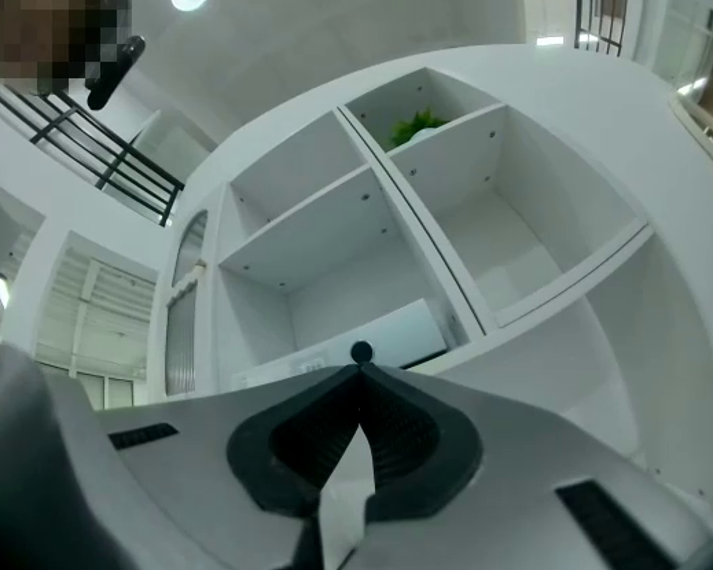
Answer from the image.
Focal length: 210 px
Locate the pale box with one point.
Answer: [359, 331]
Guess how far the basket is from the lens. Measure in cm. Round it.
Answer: I'd need a view that shows the basket, and this one doesn't.
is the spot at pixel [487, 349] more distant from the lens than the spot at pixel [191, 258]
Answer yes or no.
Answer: no
